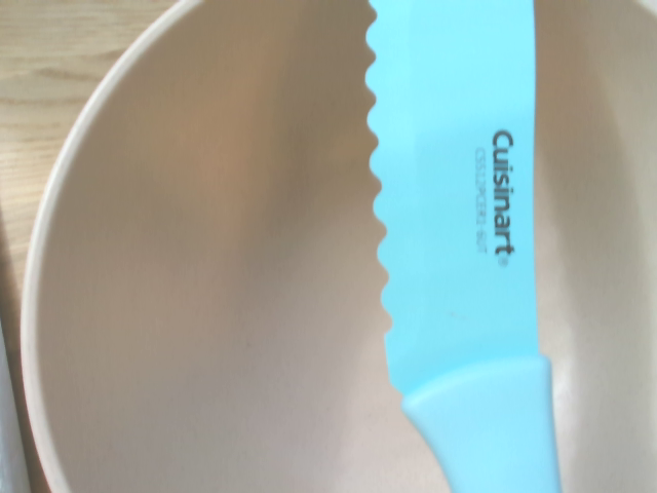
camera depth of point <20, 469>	0.222m
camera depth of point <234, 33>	0.164m
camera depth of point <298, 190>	0.216m
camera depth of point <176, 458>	0.180m
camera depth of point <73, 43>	0.242m
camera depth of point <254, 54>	0.174m
